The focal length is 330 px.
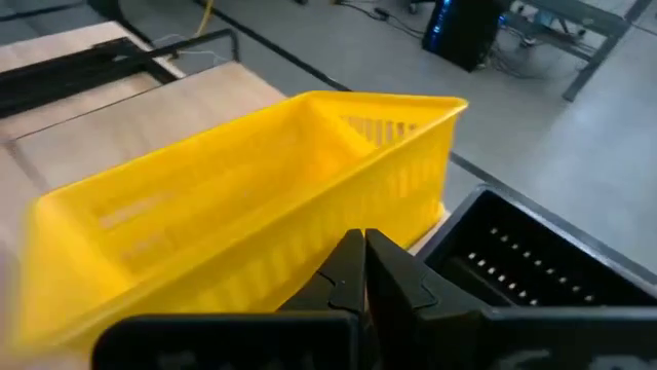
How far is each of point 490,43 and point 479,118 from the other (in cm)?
64.4

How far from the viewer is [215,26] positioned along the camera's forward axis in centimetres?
233.4

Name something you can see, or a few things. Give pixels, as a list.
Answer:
- black basket (534, 256)

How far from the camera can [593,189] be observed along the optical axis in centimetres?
172.1

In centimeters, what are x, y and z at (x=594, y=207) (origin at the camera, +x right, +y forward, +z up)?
(129.0, 163.7, -10.7)

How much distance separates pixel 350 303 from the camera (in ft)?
0.198

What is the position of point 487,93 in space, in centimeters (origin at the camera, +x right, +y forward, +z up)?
(101.2, 220.7, 61.6)

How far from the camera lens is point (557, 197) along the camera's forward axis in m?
1.648

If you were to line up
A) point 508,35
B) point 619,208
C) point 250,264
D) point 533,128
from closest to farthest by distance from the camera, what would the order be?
point 250,264
point 619,208
point 533,128
point 508,35

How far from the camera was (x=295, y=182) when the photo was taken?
0.832 ft

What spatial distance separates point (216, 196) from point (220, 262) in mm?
106

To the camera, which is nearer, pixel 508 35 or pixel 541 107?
pixel 541 107

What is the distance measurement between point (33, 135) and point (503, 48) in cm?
300.0

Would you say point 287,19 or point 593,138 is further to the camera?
point 287,19

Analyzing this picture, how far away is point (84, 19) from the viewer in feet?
7.074

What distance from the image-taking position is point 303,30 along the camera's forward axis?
8.076ft

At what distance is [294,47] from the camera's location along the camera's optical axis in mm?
2278

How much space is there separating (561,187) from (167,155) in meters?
1.968
